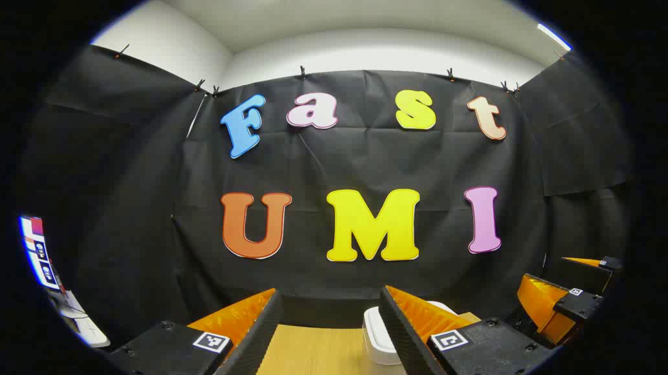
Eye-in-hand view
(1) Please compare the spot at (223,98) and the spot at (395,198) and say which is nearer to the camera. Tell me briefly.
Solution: The nearer one is the spot at (395,198).
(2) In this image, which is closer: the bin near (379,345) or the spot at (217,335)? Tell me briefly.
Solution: It's the spot at (217,335).
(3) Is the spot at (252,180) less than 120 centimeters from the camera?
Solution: Yes.
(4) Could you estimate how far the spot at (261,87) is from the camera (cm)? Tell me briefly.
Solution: 82.5 centimeters, roughly.
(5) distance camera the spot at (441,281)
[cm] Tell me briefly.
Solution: 62.9 centimeters or so.
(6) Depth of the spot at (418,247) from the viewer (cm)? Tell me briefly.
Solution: Roughly 66.2 centimeters.
